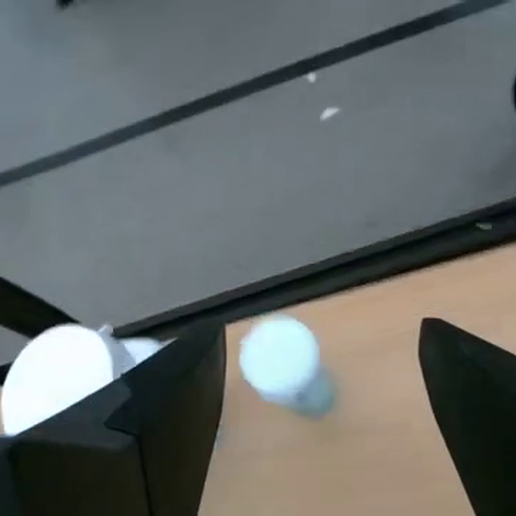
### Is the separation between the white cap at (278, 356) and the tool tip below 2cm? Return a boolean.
False

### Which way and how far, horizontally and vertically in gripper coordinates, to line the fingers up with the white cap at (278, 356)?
Left by 1.0cm, then down by 2.4cm

